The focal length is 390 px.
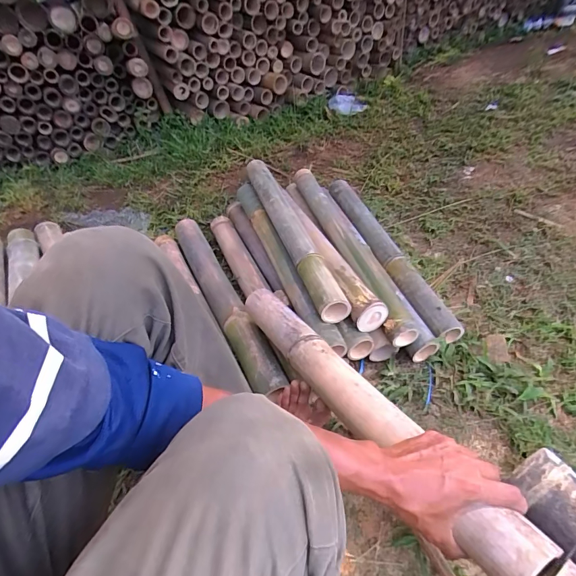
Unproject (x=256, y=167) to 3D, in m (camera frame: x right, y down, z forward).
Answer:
(-0.090, -0.347, 1.119)

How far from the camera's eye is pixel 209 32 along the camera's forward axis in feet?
5.204

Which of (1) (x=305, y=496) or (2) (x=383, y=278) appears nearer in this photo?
(1) (x=305, y=496)

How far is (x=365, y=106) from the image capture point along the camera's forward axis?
1.766 meters

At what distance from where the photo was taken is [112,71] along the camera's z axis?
1.595 m

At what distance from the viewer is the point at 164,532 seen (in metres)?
0.227

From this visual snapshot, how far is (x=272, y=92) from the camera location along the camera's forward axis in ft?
6.084

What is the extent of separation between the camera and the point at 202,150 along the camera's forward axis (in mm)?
1560

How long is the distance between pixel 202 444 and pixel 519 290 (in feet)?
2.885

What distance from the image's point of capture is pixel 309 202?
1.053m

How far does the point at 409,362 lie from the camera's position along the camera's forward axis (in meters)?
0.800

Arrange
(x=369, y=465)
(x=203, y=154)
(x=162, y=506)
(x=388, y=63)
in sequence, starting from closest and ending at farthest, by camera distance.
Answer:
1. (x=162, y=506)
2. (x=369, y=465)
3. (x=203, y=154)
4. (x=388, y=63)

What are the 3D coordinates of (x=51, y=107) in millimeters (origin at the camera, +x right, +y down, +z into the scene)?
(-926, -707, 1520)

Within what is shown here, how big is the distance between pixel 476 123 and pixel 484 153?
260 millimetres

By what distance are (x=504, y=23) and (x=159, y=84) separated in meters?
1.986

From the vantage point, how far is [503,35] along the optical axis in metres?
2.268

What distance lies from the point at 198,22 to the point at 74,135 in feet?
2.250

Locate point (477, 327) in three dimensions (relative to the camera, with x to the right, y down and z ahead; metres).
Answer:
(0.406, 0.085, 0.833)

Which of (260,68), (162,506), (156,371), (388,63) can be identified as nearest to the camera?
(162,506)

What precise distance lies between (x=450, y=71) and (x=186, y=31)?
1.294m

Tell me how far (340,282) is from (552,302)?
1.564ft

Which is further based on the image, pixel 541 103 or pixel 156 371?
pixel 541 103
